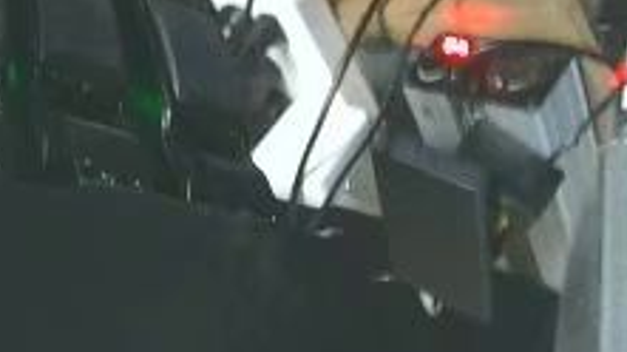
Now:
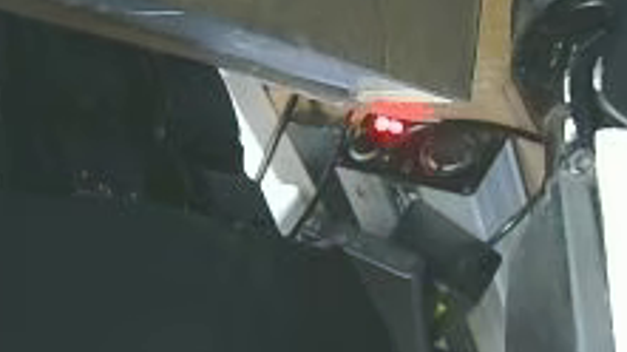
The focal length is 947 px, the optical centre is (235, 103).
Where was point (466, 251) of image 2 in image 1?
[529, 166]
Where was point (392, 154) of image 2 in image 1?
[459, 75]
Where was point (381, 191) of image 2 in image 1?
[447, 109]
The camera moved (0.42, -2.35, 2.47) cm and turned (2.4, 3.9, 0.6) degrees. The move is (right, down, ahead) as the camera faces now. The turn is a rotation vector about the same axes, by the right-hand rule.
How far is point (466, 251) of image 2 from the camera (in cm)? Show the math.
In image 1: (529, 166)
Lens distortion: small
Corrected for the turn = (529, 166) rotated by (-2.4, -3.9, -0.6) degrees = (461, 202)
Parallax in y = 202 - 251 = -49 px
Pixels from centre = 202 - 103 = 99 px
Depth = (focal length · move down - pixels from centre · move ahead) / parallax = (947 · (-2.35) - 99 · 2.47) / (-49) = (-2225.45 - 244.53) / (-49) = -2469.98 / (-49) = 50.4 cm
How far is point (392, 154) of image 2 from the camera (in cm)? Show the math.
In image 1: (459, 75)
Lens distortion: small
Corrected for the turn = (459, 75) rotated by (-2.4, -3.9, -0.6) degrees = (392, 113)
Parallax in y = 113 - 154 = -41 px
Pixels from centre = 113 - 103 = 10 px
Depth = (focal length · move down - pixels from centre · move ahead) / parallax = (947 · (-2.35) - 10 · 2.47) / (-41) = (-2225.45 - 24.7) / (-41) = -2250.15 / (-41) = 54.9 cm
